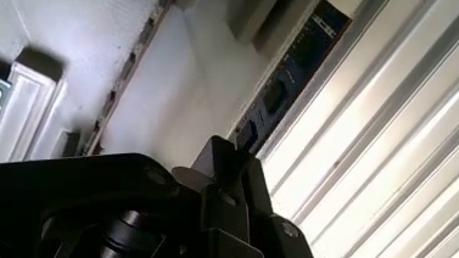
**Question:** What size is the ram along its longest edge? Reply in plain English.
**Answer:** About 4.9 cm, I think.

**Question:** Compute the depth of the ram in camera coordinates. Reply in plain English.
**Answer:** Close to 13.5 cm.

